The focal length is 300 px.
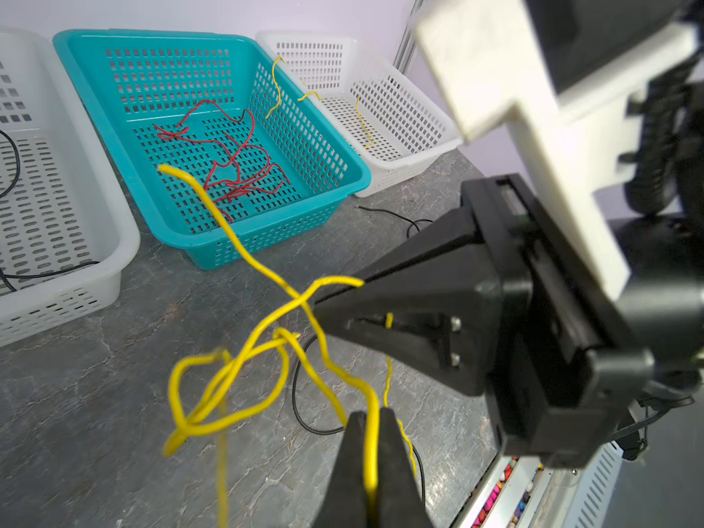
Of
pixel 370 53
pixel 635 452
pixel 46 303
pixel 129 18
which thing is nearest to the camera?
pixel 46 303

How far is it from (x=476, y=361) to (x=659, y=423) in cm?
59.8

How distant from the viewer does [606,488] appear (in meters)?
0.37

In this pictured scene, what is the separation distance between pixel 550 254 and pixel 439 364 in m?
0.06

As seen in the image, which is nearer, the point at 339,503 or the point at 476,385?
the point at 339,503

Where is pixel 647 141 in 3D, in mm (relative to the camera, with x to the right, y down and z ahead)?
(86, -33, 82)

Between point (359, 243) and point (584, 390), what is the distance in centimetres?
40.5

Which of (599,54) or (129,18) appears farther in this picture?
(129,18)

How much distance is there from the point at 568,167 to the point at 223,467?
33.6 cm

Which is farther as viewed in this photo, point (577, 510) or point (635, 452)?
point (635, 452)

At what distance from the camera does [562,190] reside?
0.07 metres

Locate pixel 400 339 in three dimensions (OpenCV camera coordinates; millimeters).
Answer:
(23, 32, 134)

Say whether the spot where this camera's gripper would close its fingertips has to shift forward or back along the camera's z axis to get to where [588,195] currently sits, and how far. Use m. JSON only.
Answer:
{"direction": "back", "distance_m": 0.022}

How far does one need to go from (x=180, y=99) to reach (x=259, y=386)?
44.3cm

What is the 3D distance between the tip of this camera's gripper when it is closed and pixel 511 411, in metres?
0.06

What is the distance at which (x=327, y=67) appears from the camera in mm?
636

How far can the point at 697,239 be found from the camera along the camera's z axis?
9.1 cm

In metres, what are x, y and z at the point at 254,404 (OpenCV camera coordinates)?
(-0.100, 0.137, 0.316)

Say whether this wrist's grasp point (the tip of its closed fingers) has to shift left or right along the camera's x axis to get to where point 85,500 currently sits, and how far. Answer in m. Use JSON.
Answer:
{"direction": "left", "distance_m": 0.216}

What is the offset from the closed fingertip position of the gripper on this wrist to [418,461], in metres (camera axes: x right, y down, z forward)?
(0.071, 0.154, 0.232)

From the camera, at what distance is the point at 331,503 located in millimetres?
62

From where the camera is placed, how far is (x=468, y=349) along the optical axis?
111 millimetres

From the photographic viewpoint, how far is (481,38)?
59 mm

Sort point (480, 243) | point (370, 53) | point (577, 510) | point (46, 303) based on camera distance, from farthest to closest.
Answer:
1. point (370, 53)
2. point (577, 510)
3. point (46, 303)
4. point (480, 243)

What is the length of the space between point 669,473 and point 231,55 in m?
0.90

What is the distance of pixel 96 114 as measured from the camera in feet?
1.05

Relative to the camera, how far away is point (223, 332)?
344 mm
